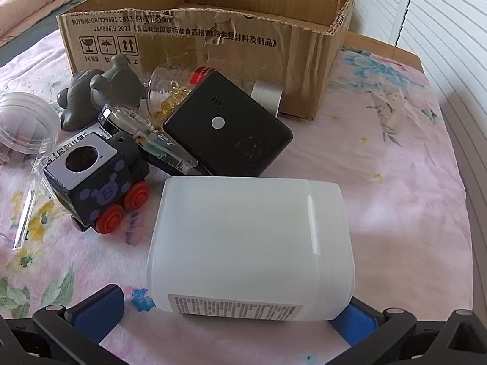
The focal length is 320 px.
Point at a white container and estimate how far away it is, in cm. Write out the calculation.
Pixel: (238, 247)
Opposite edges: (151, 244), (351, 252)
Apparent size = sqrt((351 - 151)^2 + (252 - 244)^2) = 200 px
Real size ≈ 8.2 cm
Depth = focal length * real size / apparent size = 320 * 8.2 / 200 = 13.1 cm
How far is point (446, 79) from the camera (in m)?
0.411
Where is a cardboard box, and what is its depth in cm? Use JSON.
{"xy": [252, 26], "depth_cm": 18.5}
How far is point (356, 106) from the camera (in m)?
0.254
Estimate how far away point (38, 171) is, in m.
0.192
